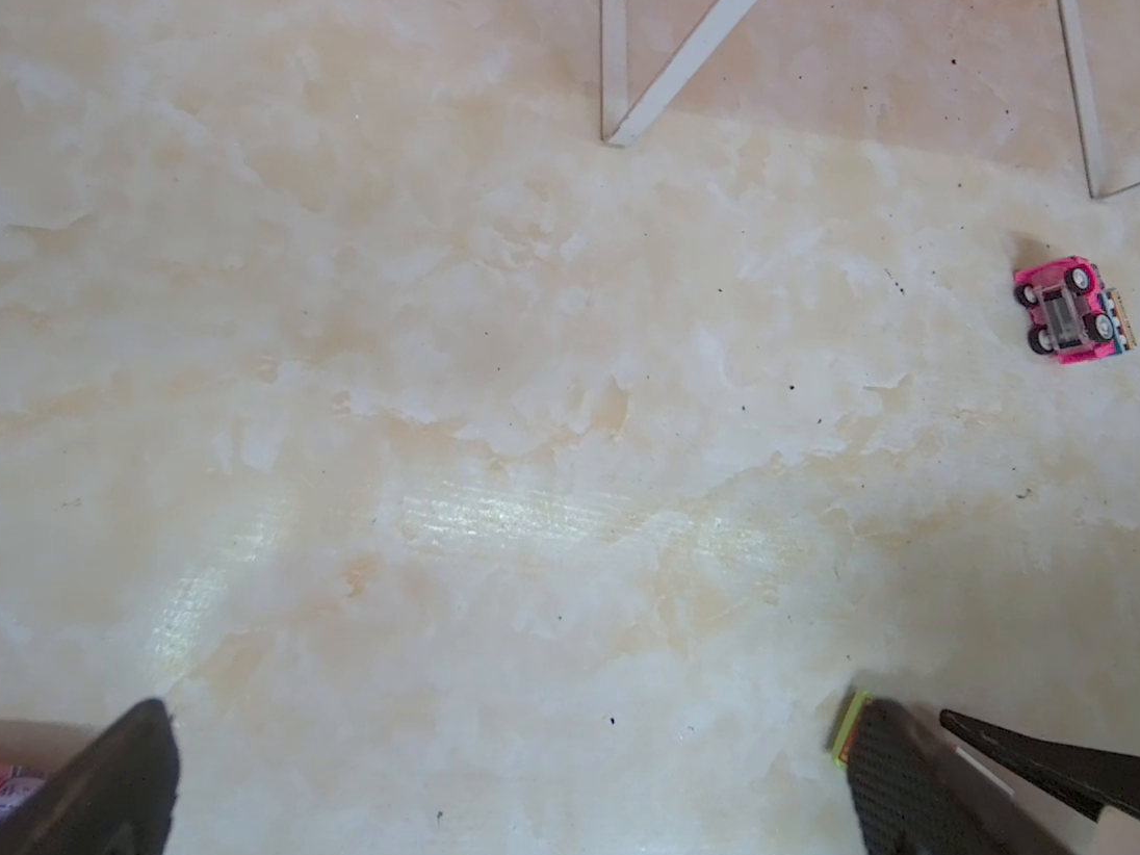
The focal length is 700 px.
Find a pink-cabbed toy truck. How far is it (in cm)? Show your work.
Pixel: (1078, 331)
Edges: (1057, 260), (1087, 361)
Apparent size = √((1087 - 1057)² + (361 - 260)²) = 105 px
Actual size ≈ 4.7 cm
Distance = focal length · actual size / apparent size = 700 · 4.7 / 105 = 31.3 cm
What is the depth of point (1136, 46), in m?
0.413
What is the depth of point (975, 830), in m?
0.072
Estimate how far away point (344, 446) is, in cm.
25.6
